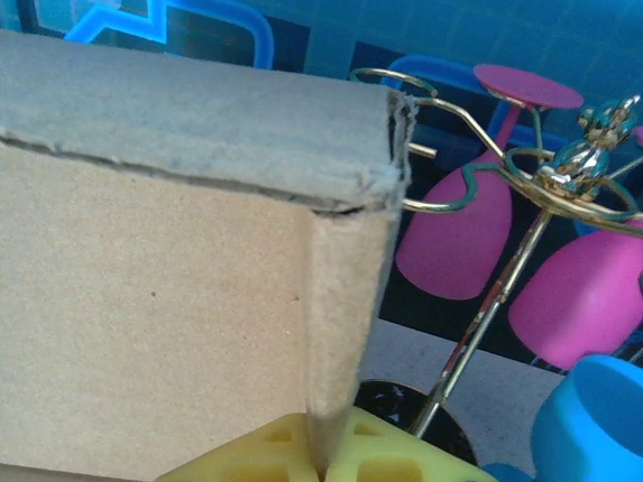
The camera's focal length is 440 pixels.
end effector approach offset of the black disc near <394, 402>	10 in
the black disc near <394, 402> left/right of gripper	Right
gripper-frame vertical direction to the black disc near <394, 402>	Down
